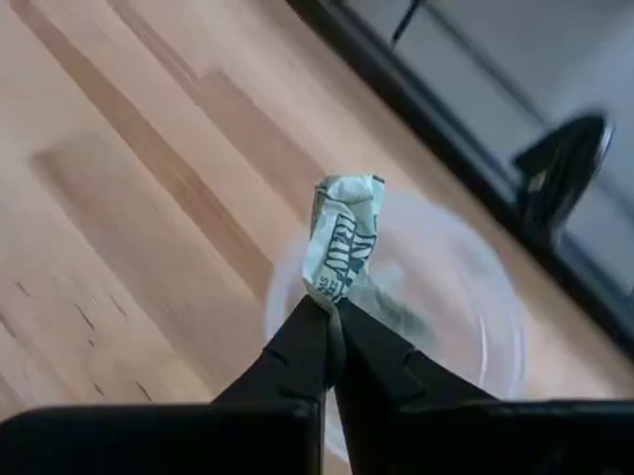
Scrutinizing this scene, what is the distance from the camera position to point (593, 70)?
6.013 feet

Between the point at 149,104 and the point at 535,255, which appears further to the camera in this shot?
the point at 535,255

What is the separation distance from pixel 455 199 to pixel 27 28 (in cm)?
26.4

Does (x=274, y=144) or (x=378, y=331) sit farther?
(x=274, y=144)

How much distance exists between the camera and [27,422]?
0.034m

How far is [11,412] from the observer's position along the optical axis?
164mm

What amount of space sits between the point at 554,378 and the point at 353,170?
6.44 inches

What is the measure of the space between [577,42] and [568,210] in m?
2.024

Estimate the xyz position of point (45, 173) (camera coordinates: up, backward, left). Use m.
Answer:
(0.031, -0.200, 0.132)

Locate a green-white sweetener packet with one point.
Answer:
(344, 248)

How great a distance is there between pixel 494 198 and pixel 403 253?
0.243 feet

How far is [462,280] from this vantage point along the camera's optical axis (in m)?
0.254

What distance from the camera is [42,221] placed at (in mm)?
192

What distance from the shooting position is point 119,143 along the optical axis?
8.54 inches

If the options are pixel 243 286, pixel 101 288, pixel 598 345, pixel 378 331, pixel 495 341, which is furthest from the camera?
pixel 598 345

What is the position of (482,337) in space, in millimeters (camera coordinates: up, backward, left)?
(-55, -243, -91)

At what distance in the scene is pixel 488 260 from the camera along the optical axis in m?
0.263

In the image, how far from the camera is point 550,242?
10.24 inches
